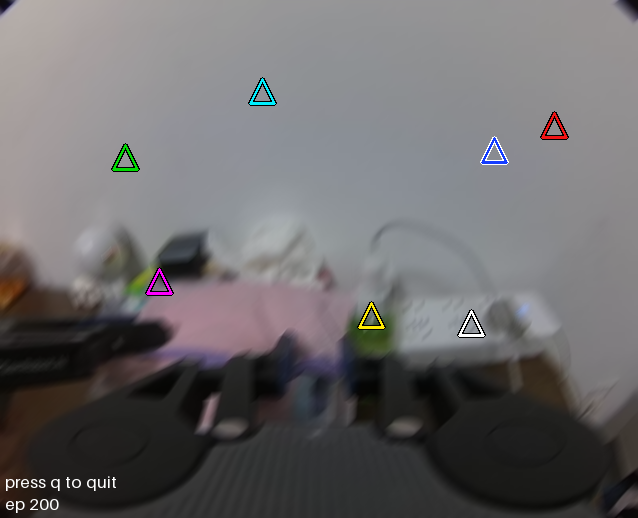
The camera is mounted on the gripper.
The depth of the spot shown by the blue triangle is 8 in.
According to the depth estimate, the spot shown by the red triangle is 7 in from the camera.
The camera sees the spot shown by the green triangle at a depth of 11 in.
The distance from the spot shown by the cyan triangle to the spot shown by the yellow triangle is 8 in.
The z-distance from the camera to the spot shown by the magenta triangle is 12 in.
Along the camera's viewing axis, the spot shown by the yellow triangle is 8 in out.
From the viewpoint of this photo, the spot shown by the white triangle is 10 in away.
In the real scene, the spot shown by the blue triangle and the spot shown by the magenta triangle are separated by 15 in, point to point.
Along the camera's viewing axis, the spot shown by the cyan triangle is 9 in out.
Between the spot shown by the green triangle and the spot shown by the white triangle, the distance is 16 in.
